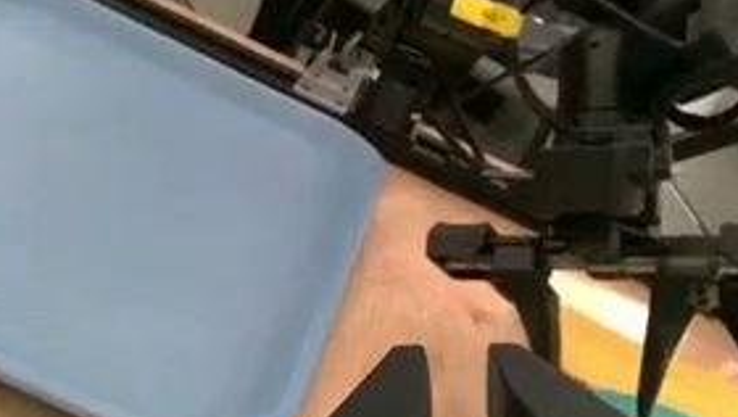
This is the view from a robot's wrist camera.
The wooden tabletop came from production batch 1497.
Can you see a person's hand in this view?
No, no hand is visible.
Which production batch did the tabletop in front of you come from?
The tabletop came from production batch 1497.
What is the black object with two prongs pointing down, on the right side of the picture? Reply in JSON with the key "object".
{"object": "robot gripper"}
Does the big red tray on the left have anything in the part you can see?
The tray is light blue rather than red, and the part I can see is empty.
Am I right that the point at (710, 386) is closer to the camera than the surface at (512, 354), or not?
no
